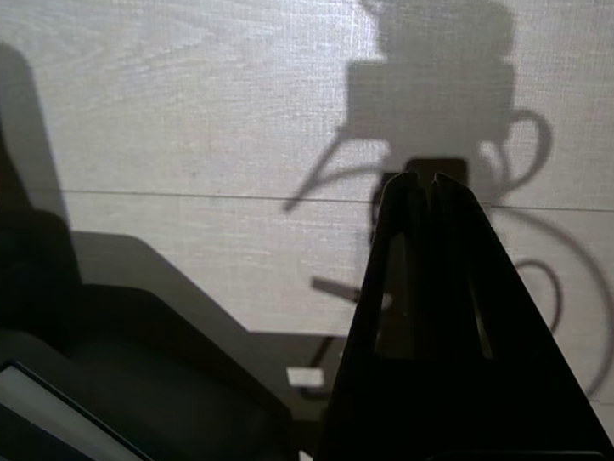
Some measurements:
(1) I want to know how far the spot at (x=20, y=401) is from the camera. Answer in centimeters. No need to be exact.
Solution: I'd estimate 30cm.
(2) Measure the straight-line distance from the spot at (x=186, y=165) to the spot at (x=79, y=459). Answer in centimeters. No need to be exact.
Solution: Looks like 23cm.
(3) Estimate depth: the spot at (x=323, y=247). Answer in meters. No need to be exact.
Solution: Its depth is about 0.47m.
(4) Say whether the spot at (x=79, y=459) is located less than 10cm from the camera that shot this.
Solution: no
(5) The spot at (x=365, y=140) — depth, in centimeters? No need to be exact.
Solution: It's 43cm away.
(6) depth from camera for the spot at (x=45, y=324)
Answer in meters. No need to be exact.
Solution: Somewhere near 0.48m.
